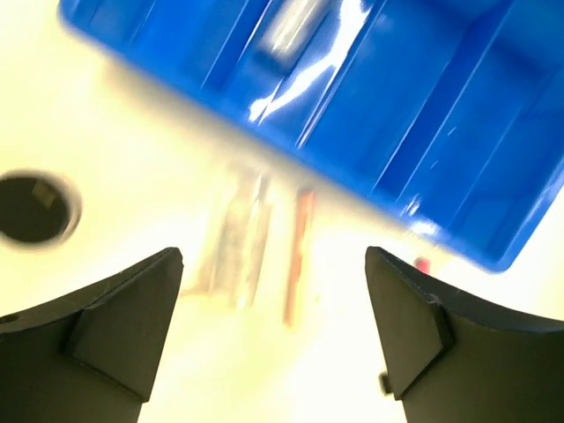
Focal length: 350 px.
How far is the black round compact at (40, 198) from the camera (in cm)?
30.4
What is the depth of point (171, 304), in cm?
13.9
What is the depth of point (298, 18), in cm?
28.4
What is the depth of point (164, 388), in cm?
33.1
